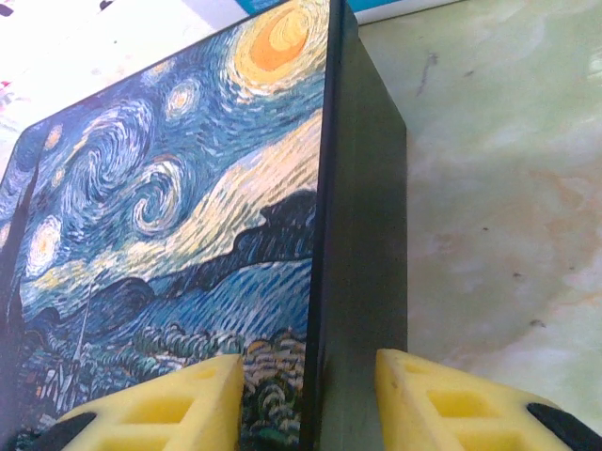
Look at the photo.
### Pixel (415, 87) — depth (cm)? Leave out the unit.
20

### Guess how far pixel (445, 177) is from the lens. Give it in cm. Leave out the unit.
17

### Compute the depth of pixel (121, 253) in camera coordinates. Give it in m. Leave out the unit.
0.15

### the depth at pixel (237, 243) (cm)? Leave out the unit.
11

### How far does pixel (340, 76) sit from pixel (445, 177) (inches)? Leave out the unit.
3

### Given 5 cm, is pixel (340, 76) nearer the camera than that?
no

